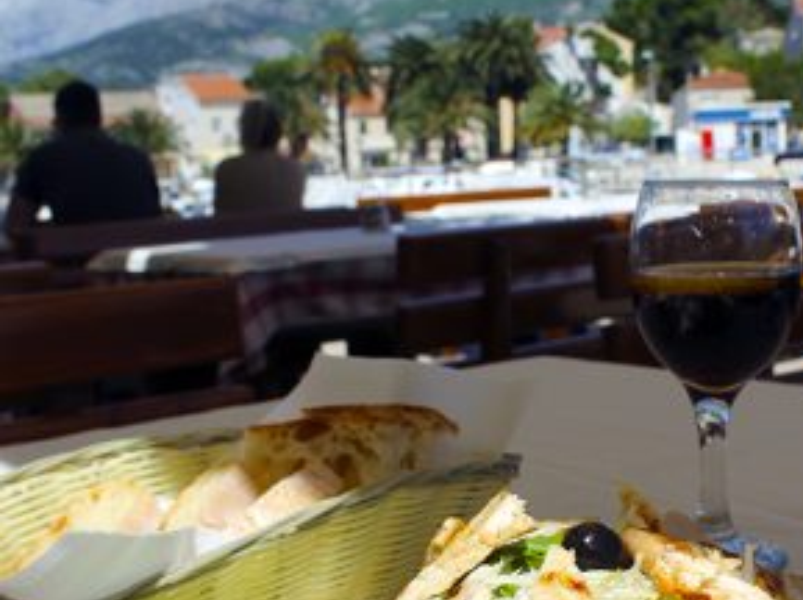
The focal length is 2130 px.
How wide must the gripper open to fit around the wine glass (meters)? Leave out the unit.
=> 0.06
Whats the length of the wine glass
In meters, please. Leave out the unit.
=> 0.13
